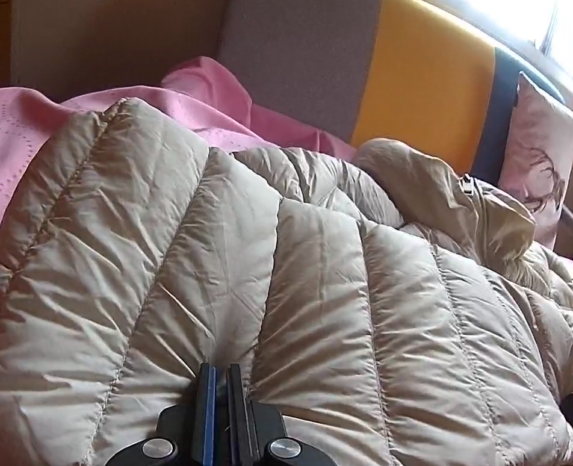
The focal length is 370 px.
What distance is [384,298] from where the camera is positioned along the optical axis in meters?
0.143

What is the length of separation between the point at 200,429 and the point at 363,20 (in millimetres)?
1017

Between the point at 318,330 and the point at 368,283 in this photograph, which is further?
the point at 368,283

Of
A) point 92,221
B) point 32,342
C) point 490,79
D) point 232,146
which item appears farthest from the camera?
point 490,79

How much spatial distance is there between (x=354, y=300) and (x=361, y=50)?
0.914m

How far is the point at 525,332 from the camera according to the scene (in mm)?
177

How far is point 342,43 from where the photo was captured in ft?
2.845

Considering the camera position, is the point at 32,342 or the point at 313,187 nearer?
the point at 32,342

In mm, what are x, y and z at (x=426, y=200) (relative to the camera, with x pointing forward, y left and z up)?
(267, -107, 27)

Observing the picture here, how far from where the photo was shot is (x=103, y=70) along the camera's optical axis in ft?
3.637

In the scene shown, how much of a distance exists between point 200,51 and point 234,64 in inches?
12.36

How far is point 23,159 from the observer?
0.256 m

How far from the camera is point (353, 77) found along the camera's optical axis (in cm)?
89.8

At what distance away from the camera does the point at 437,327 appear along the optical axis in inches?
5.59

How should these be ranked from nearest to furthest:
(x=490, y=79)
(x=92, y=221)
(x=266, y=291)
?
(x=92, y=221)
(x=266, y=291)
(x=490, y=79)

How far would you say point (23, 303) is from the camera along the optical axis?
8.3 cm

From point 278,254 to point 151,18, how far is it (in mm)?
1231

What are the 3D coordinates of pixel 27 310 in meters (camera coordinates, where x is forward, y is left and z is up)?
(0.083, 0.071, -0.020)

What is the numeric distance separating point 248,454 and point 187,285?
0.179 feet

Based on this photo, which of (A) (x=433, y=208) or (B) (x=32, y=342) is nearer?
(B) (x=32, y=342)

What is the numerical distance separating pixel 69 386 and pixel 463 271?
196 millimetres

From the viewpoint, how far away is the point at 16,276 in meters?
0.088

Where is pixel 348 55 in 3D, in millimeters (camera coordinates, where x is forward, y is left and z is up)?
(878, -174, 462)
